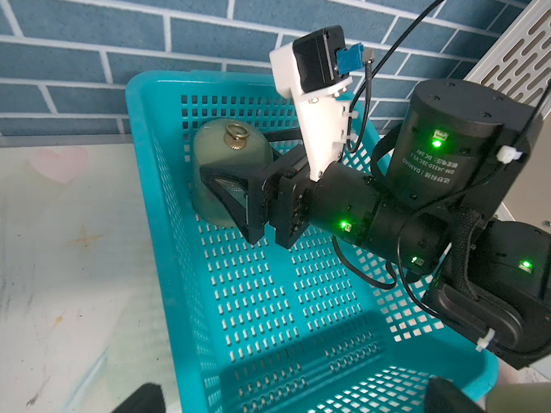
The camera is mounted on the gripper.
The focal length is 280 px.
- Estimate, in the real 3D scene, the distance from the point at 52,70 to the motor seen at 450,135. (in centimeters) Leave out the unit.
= 37.0
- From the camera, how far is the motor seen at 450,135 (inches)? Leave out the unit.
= 5.2
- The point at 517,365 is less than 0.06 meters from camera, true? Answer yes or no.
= no
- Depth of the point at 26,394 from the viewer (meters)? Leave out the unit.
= 0.226
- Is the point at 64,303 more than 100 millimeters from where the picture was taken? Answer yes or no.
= yes
